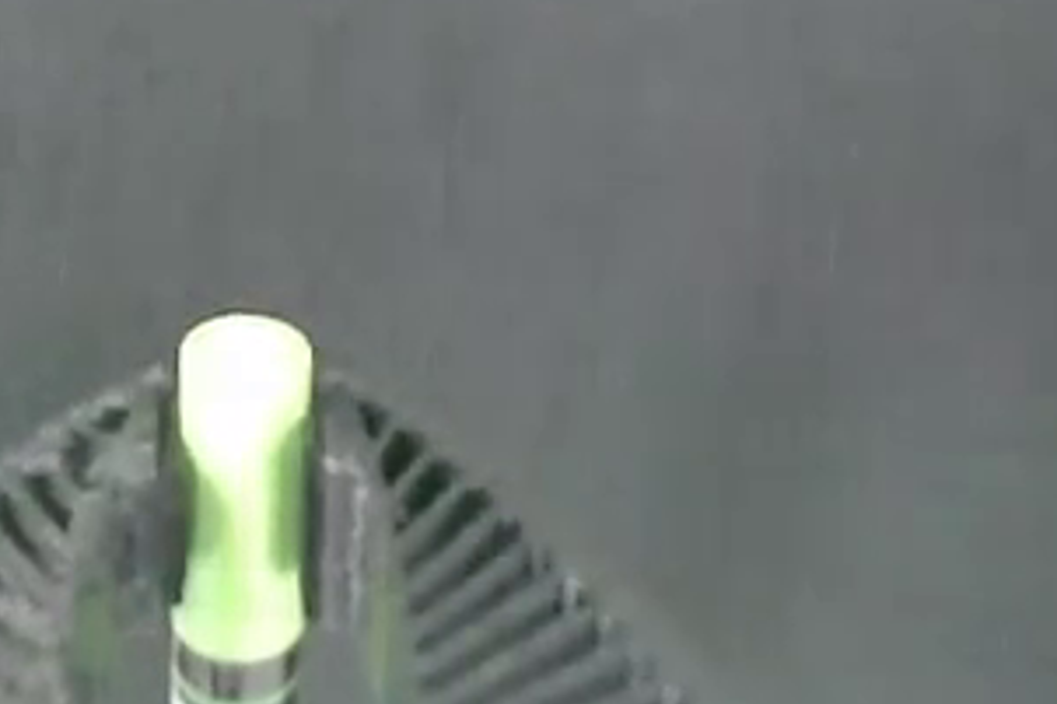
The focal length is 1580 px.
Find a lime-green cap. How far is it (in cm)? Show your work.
Pixel: (243, 418)
Edge pixels: (243, 316), (243, 667)
Span in the image = 667 − 316 = 351 px
True span ≈ 2.9 cm
Distance from the camera = focal length × true span ÷ span in the image = 1580 × 2.9 ÷ 351 = 13.1 cm
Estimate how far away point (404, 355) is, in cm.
28.8
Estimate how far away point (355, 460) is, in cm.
11.9
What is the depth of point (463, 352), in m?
0.287
